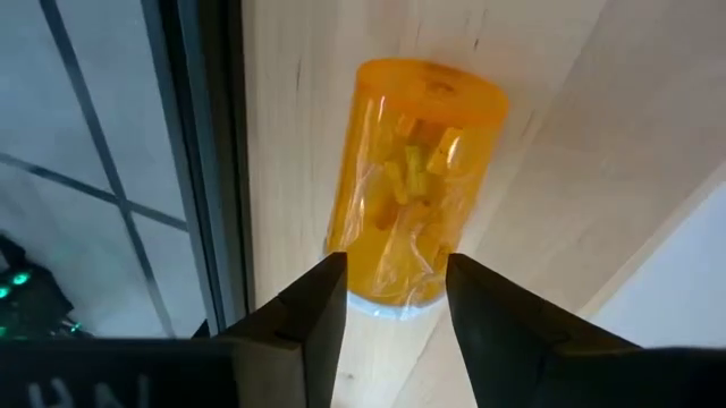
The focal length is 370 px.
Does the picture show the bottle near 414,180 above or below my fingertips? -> above
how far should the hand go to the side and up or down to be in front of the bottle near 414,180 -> 0.4 centimetres to the right, 2.6 centimetres up
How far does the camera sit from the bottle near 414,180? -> roughly 10.6 centimetres
